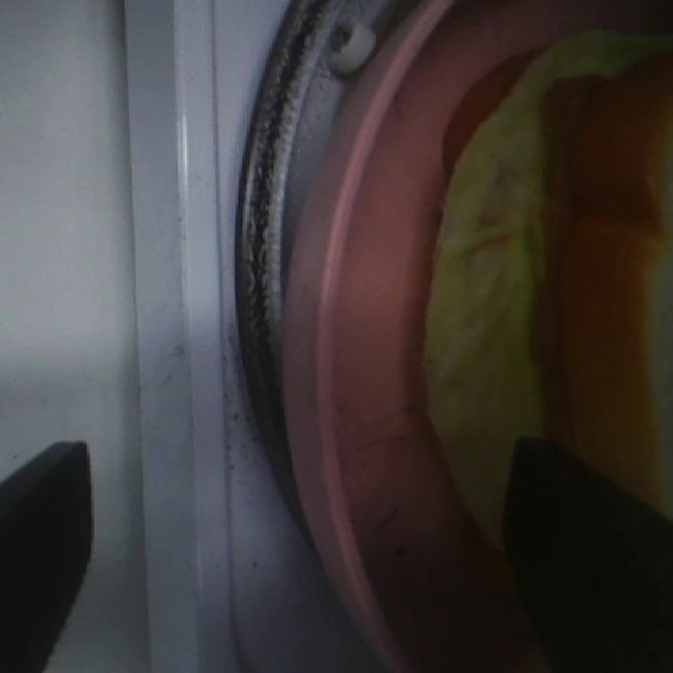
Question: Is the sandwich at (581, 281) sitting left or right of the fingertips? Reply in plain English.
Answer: Right!

